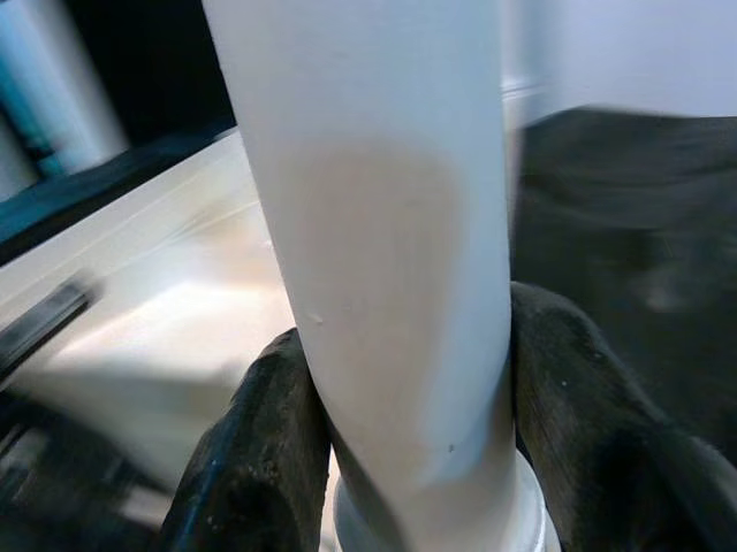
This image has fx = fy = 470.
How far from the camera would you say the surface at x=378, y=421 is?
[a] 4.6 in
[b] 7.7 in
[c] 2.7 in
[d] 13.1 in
c
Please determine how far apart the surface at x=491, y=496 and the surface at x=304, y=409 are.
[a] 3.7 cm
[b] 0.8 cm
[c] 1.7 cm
a
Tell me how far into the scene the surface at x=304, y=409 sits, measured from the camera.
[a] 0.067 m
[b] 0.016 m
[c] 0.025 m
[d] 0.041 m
a
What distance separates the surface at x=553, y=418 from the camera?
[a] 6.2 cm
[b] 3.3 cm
a
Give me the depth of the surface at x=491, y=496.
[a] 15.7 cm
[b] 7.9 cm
b
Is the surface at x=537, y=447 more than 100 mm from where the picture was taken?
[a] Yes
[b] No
b
